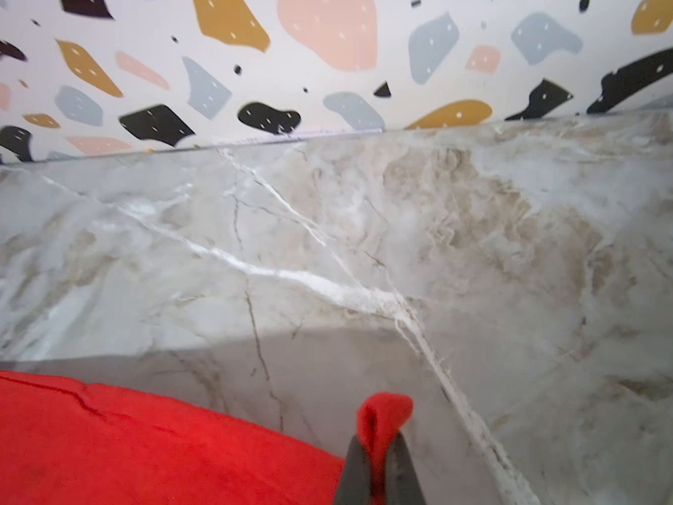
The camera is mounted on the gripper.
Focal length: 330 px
Distance between pixel <14, 131> and pixel <555, 99> please
(in millimeters) Answer: 438mm
Check which of pixel <492, 267> and pixel <14, 131> is farther from the camera. Answer: pixel <14, 131>
For pixel <583, 387> and pixel <599, 131>, whose distance to the camera is larger? Answer: pixel <599, 131>
I'd like the distance from the camera to pixel <555, 99>. (in millimeters) Answer: 202mm
Compute the depth of pixel <461, 87> in camera coordinates. (in millimeters) Answer: 211mm
What's the depth of pixel <338, 78> in this frame, in millimeters? Answer: 225mm
